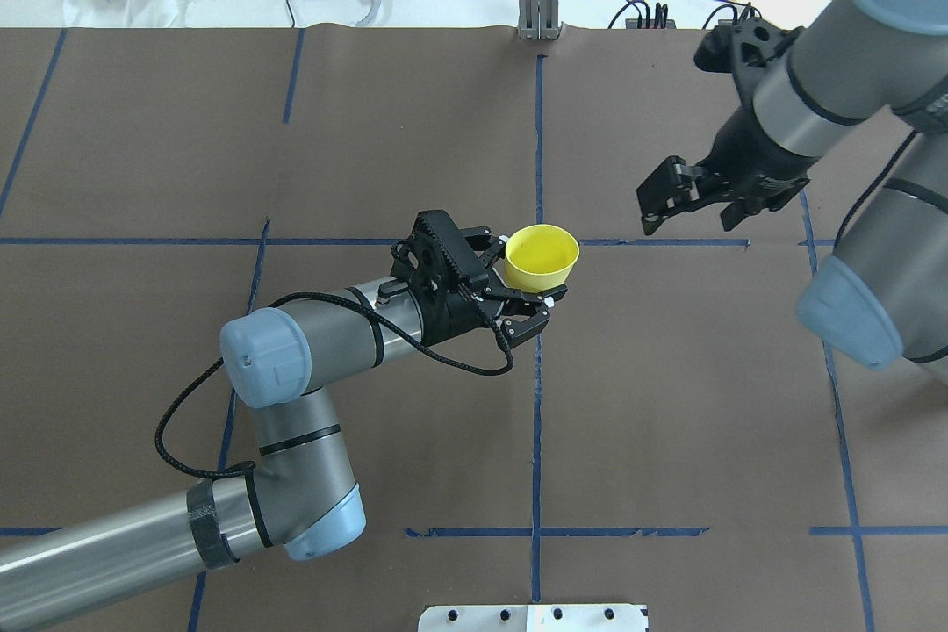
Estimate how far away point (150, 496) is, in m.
0.764
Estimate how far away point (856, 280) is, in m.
0.398
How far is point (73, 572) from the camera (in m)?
0.491
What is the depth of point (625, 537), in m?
0.755
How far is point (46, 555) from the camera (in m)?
0.491
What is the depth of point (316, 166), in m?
0.938
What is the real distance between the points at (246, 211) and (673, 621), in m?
0.809
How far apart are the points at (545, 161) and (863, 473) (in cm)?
62.2
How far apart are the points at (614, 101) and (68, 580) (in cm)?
88.8
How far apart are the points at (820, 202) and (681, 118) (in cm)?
25.0
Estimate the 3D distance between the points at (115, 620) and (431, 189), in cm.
67.1
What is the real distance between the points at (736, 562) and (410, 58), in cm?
90.3
